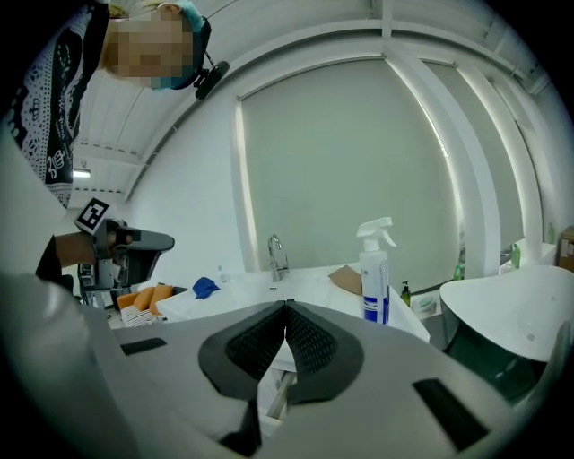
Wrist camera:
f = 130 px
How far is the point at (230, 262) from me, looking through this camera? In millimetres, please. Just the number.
920
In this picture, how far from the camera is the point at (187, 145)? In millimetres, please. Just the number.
1145
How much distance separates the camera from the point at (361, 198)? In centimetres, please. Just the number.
77
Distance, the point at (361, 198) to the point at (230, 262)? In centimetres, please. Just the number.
99
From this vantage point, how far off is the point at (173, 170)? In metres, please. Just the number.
1.25
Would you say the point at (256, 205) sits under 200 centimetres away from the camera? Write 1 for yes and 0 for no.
1
